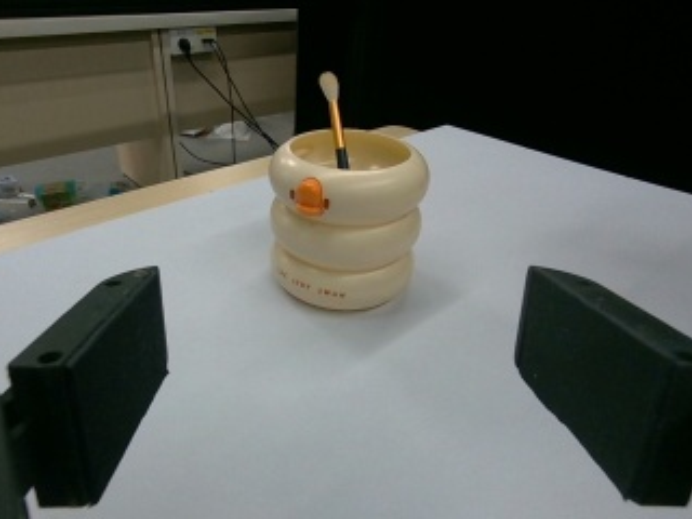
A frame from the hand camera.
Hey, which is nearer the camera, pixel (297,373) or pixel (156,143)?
Pixel (297,373)
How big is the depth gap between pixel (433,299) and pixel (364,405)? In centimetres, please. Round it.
Around 9 cm
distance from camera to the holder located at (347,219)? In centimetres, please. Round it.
Around 28 cm
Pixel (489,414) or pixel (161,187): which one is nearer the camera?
Pixel (489,414)
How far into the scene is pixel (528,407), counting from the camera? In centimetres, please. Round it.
Around 26 cm
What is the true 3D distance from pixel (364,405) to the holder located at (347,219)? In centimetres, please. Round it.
Around 10 cm
